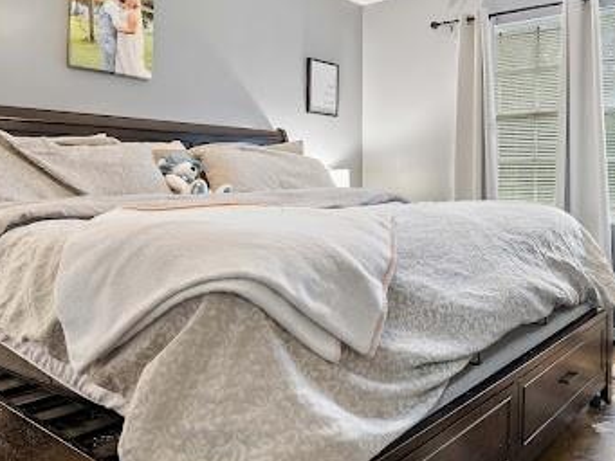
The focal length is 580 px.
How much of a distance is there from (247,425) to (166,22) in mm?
2878

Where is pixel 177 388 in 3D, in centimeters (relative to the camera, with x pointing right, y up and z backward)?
(-20, -24, -98)

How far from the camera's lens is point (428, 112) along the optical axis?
4.18m

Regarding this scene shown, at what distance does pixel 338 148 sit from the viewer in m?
4.44

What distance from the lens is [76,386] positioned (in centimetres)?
124

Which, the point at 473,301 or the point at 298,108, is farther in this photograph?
the point at 298,108

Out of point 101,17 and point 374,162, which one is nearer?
point 101,17

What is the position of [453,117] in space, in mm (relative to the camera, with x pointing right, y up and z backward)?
(1059, 815, -4002)

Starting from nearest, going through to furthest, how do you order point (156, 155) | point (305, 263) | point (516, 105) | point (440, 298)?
point (305, 263)
point (440, 298)
point (156, 155)
point (516, 105)

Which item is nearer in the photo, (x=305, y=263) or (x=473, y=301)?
(x=305, y=263)

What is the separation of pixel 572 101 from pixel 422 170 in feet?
4.19

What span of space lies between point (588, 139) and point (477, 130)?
745 millimetres

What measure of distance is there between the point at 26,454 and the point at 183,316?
72 centimetres

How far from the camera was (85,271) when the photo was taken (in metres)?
1.21

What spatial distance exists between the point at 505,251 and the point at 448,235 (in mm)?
283

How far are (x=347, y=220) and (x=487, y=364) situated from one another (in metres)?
0.58

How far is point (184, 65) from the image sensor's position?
3433 millimetres

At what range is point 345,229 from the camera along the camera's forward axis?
4.19ft

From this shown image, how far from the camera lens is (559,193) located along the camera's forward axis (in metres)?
3.39

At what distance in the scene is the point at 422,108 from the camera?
13.8 ft

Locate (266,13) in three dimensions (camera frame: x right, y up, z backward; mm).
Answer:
(-268, 1460, -3832)

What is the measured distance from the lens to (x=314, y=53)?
164 inches

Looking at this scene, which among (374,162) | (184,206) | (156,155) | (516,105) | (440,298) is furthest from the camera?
(374,162)
